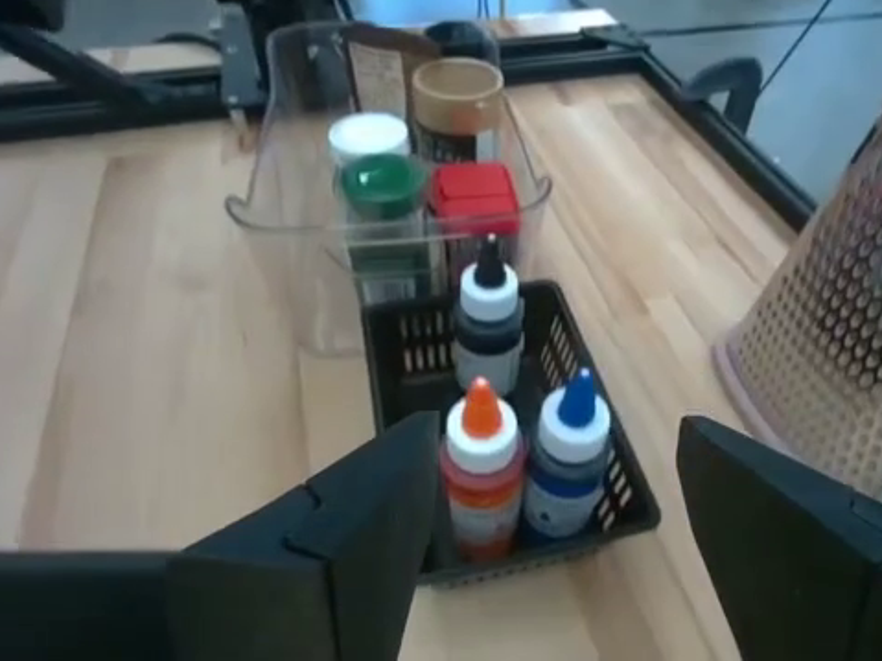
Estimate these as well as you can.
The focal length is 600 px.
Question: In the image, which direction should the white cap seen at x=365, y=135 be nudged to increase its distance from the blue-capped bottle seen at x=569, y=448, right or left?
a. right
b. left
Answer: b. left

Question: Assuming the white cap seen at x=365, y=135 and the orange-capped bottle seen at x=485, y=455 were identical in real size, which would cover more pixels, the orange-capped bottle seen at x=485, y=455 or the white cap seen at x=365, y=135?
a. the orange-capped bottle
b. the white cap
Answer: a. the orange-capped bottle

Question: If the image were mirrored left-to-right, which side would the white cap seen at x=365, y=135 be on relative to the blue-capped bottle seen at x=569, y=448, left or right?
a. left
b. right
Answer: b. right

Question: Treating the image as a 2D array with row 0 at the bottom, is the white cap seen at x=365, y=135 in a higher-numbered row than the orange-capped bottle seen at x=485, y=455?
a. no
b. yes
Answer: b. yes

